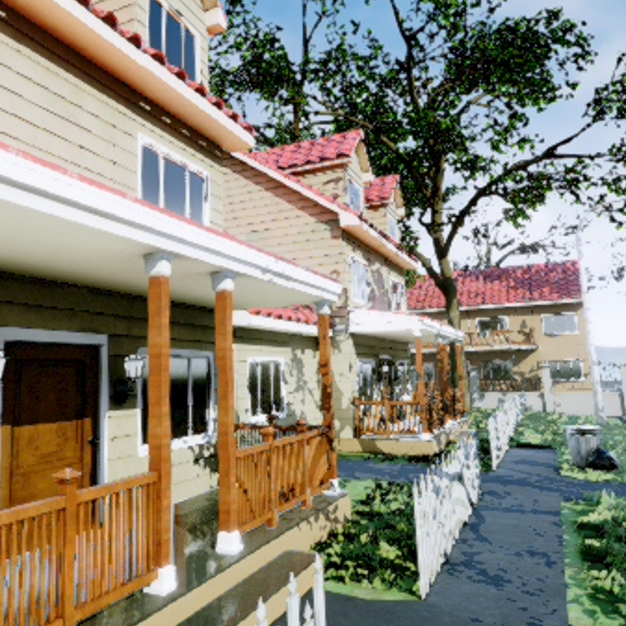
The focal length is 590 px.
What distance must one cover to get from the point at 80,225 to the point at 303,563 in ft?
13.8

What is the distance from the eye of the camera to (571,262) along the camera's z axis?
46.7m

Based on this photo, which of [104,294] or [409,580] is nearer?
[409,580]

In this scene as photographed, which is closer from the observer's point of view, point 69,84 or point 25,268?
point 25,268

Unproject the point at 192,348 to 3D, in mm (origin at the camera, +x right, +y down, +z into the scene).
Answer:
(-1879, 519, 8904)

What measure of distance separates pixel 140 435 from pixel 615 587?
17.7 feet

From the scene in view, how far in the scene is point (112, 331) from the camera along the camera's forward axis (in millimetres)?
7117

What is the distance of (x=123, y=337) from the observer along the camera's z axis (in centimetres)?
734

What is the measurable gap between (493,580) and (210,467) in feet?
13.7

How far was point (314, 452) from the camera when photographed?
845 cm

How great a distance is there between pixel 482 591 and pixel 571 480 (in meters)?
7.39

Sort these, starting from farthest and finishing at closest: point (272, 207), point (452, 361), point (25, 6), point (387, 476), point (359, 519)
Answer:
point (452, 361) → point (272, 207) → point (387, 476) → point (359, 519) → point (25, 6)

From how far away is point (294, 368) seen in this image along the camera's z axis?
598 inches

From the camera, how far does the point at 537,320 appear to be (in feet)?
140

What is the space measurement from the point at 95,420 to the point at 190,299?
227cm

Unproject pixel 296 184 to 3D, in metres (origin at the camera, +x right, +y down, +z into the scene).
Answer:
(-0.58, -3.76, 17.20)

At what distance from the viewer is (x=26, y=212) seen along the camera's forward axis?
3575 millimetres

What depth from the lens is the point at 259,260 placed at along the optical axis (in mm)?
6552

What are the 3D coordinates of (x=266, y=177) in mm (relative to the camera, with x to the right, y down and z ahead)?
(-1502, -4161, 17846)

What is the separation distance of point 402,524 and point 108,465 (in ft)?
13.8

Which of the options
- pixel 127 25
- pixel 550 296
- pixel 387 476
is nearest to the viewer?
pixel 127 25

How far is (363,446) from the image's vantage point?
16336 millimetres

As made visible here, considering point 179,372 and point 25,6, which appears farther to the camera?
point 179,372
